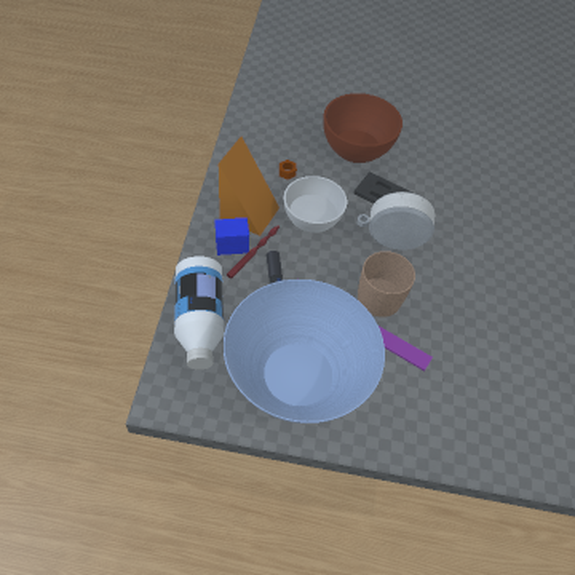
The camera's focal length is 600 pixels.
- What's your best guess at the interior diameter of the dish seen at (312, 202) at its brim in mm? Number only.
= 84
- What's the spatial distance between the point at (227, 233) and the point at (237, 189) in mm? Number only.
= 62
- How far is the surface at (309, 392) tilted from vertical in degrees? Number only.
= 90
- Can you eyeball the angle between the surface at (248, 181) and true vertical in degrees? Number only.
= 31
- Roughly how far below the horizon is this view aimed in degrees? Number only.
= 56
